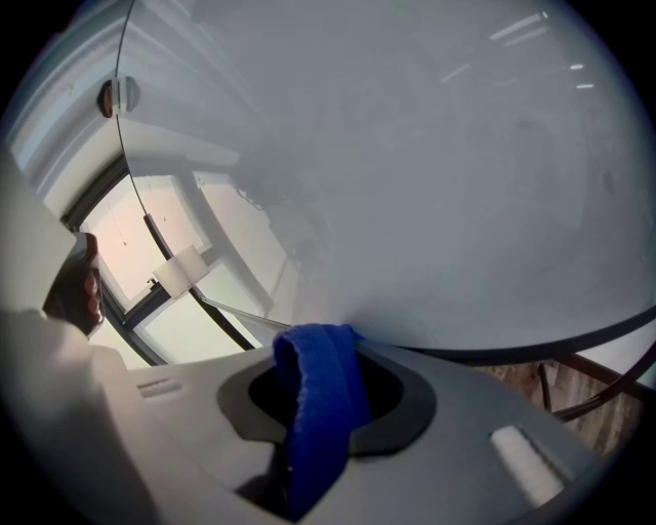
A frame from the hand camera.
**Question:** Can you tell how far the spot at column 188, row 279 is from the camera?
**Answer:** Approximately 358 mm.

